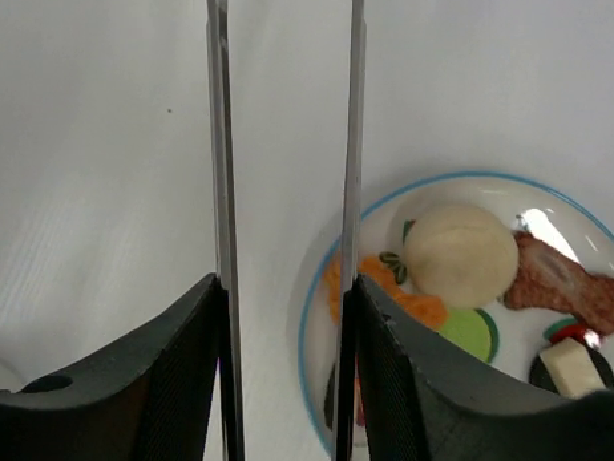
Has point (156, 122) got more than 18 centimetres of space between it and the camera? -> yes
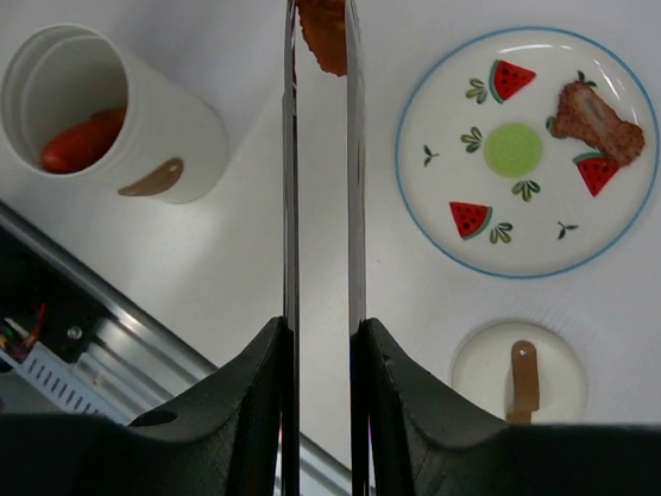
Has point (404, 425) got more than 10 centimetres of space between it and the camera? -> no
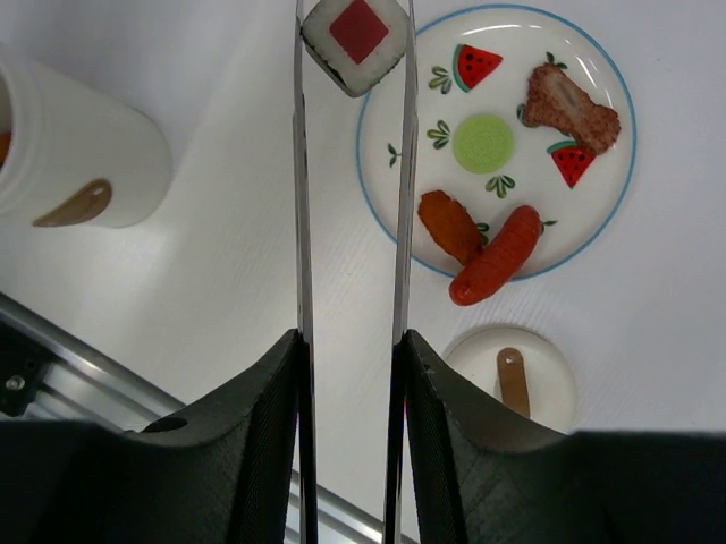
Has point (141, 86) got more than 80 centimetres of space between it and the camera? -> no
